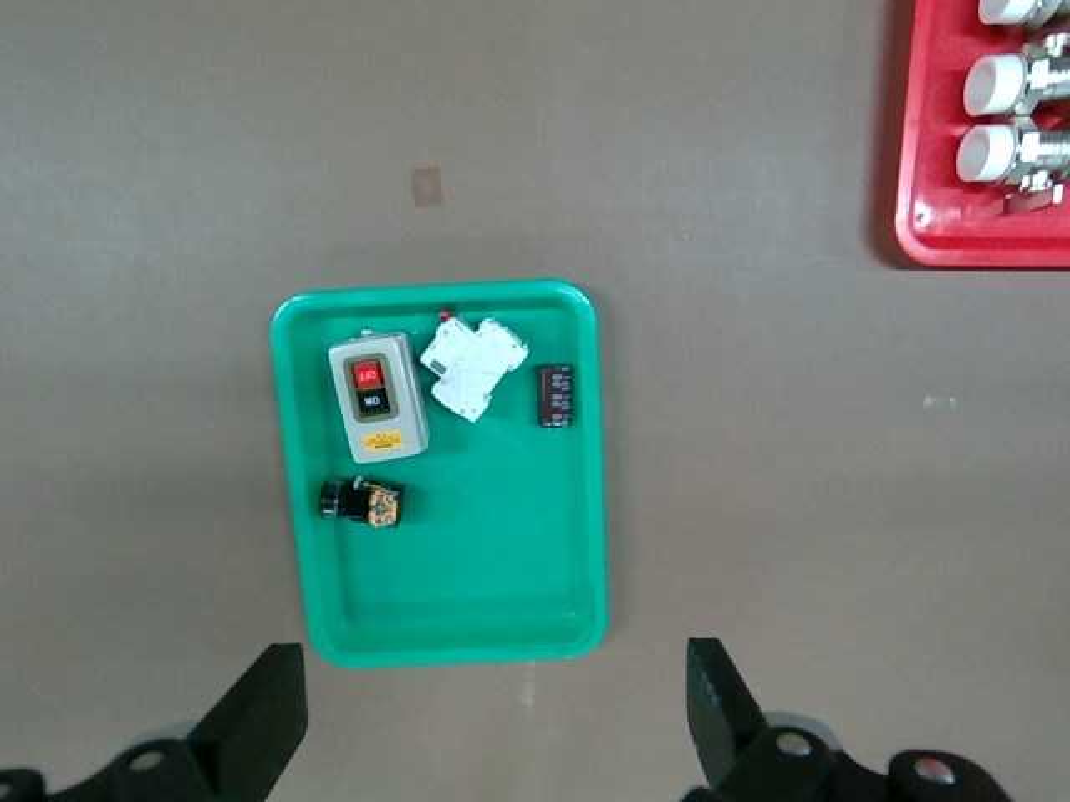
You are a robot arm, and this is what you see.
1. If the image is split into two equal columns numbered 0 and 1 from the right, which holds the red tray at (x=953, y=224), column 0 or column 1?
Column 0.
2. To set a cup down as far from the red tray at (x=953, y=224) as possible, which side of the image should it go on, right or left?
Left.
